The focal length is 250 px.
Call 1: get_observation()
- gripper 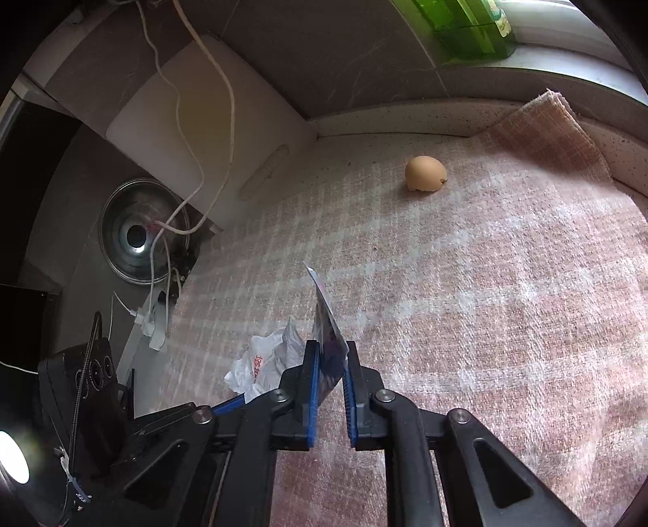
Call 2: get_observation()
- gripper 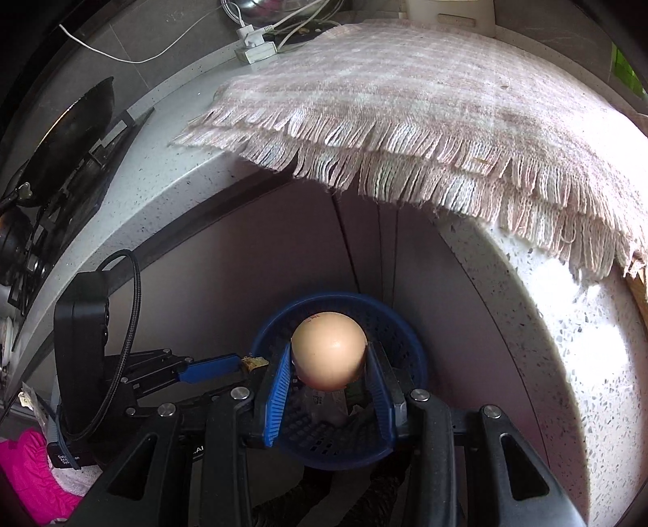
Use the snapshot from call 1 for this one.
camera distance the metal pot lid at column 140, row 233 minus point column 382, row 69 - 29.7 cm
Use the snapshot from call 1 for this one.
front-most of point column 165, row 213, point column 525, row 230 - point column 525, row 230
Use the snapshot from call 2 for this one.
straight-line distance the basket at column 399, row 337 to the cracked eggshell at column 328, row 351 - 25.4 cm
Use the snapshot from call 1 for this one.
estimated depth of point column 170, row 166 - 34.8 cm
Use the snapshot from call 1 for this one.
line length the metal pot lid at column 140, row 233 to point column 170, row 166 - 28.1 cm
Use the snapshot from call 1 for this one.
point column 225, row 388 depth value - 25.0 cm
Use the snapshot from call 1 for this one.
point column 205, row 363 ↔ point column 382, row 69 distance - 44.8 cm
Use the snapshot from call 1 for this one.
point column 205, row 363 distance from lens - 30.3 cm
